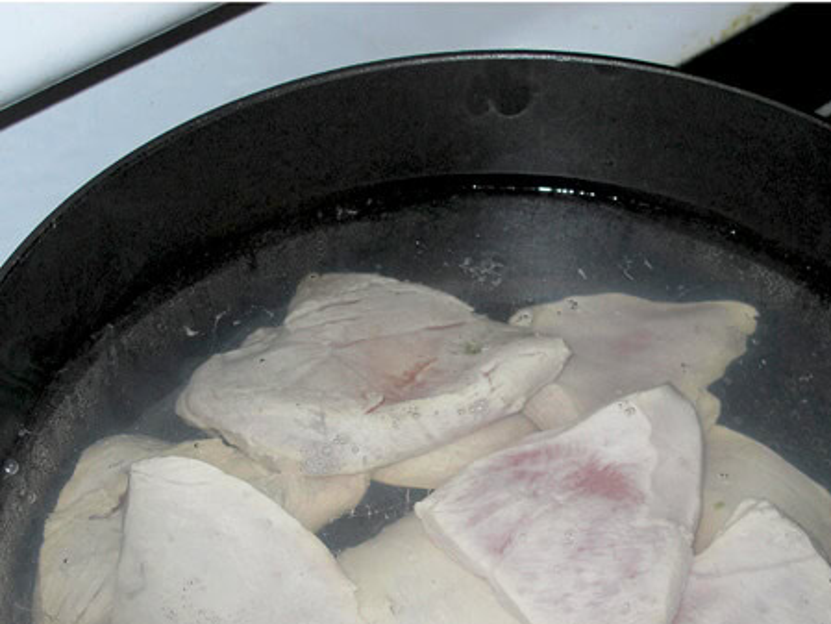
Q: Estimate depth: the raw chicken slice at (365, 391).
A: Approximately 67.7 cm
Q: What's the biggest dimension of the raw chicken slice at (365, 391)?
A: Approximately 13.0 cm
